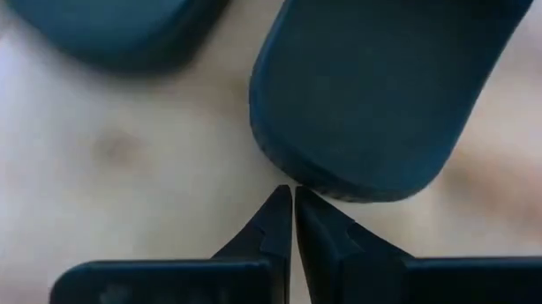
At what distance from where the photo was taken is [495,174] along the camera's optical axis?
12.4 centimetres

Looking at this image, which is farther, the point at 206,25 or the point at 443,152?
the point at 206,25

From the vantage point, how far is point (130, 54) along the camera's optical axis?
10.0 centimetres

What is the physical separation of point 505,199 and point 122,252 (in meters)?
0.163

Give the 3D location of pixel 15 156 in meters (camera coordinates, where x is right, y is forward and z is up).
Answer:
(-0.109, 0.122, -0.002)

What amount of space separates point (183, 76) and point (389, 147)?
0.092 metres

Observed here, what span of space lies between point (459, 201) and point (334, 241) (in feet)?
0.290

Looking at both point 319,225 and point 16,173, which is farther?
point 16,173

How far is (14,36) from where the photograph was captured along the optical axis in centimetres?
13.2

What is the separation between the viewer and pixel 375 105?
0.331ft

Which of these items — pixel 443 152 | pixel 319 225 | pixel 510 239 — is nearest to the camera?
pixel 319 225

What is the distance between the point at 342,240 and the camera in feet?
0.212

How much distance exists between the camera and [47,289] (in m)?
0.114

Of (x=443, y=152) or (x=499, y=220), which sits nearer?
(x=443, y=152)

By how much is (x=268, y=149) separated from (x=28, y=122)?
107 mm

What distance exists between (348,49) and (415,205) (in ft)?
0.234

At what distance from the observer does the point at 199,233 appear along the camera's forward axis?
119 millimetres

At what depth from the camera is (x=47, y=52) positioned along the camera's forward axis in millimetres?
131

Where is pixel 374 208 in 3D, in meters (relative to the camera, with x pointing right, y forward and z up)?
(0.044, 0.122, -0.024)

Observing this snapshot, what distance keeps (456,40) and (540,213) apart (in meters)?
0.083

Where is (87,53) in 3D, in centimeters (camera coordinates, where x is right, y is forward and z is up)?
(-6.4, 9.9, 3.4)

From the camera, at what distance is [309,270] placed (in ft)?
0.278

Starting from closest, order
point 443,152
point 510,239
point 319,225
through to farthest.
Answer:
point 319,225
point 443,152
point 510,239
